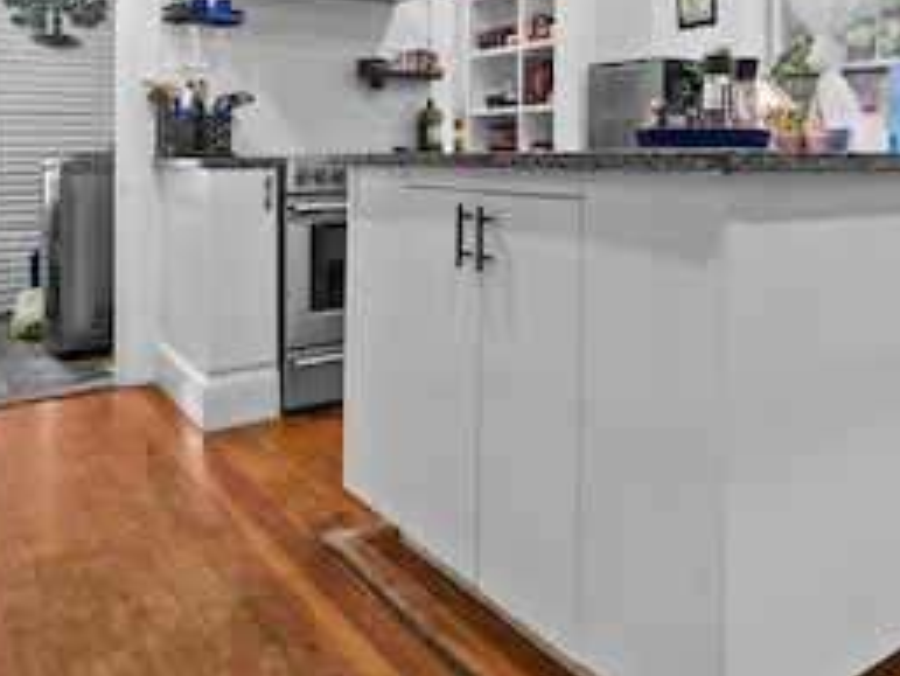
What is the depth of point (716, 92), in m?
1.735
